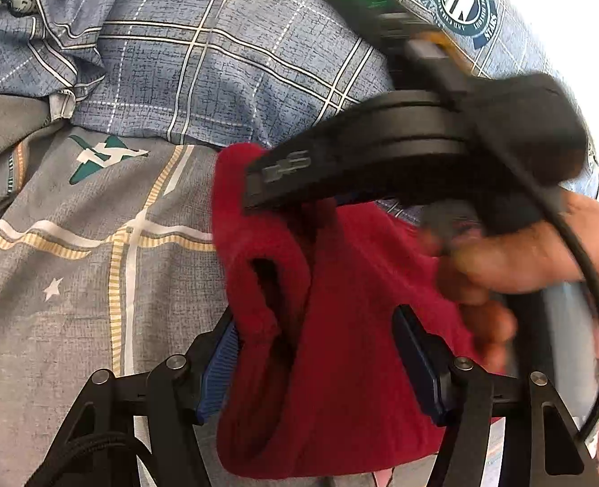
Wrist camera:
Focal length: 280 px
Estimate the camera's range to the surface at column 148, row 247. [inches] 5.9 inches.
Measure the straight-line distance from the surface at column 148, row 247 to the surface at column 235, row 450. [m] 0.120 metres.
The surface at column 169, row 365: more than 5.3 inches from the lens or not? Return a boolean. False
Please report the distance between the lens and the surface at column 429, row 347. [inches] 3.3 inches.
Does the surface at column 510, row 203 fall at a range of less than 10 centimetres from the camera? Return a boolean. True
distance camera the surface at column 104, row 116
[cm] 21.0 centimetres.
